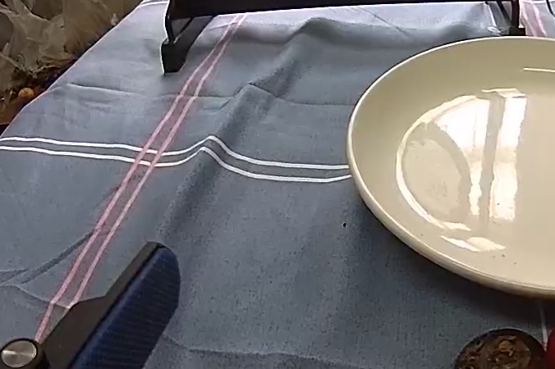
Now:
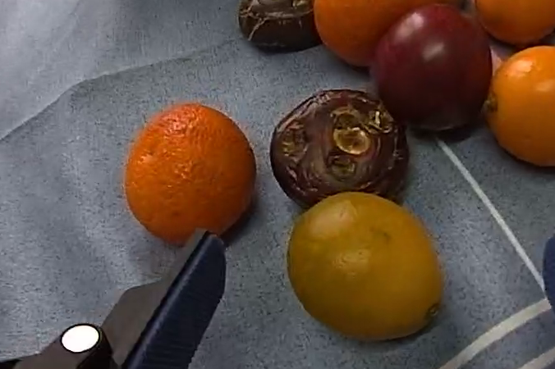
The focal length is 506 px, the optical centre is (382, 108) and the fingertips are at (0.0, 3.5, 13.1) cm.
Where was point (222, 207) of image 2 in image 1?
out of view
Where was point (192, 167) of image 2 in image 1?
out of view
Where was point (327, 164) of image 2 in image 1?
out of view
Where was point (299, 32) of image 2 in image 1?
out of view
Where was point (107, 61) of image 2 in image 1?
[321, 344]
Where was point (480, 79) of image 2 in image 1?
out of view
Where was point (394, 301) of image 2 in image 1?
out of view
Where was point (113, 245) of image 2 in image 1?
out of view
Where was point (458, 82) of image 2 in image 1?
out of view
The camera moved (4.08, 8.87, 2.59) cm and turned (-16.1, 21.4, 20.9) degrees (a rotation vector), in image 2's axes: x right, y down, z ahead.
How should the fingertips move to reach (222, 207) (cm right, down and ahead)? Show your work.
Same point in image 1: out of view, so can't triangulate
Depth by eye: about 14.0 cm
Right of the camera: about -4.7 cm
Down from the camera: about 2.9 cm
From the fingertips = (right, down, depth) - fingertips = (-4.7, 2.9, 14.0) - (0.0, 3.5, 13.1) = (-4.7, -0.6, 0.9) cm
Between the fingers? maybe
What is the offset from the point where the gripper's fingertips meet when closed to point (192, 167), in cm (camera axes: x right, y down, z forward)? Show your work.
Same point in image 1: out of view, so can't triangulate
Depth by eye: about 13.7 cm
Right of the camera: about -5.4 cm
Down from the camera: about 1.7 cm
From the fingertips = (right, down, depth) - fingertips = (-5.4, 1.7, 13.7) - (0.0, 3.5, 13.1) = (-5.4, -1.8, 0.6) cm
Between the fingers? no
